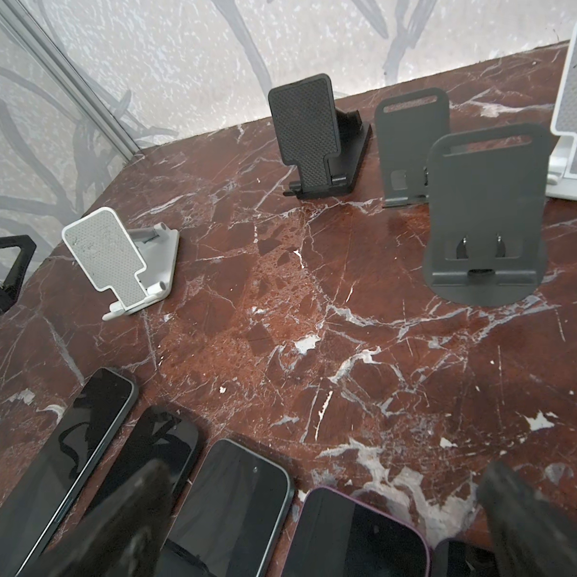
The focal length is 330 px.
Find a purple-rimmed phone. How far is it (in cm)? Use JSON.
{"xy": [350, 542], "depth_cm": 17.0}
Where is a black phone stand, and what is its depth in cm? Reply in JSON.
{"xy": [321, 135], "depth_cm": 31.8}
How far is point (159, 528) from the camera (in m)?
0.088
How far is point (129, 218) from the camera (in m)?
0.521
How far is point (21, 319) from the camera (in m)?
0.466
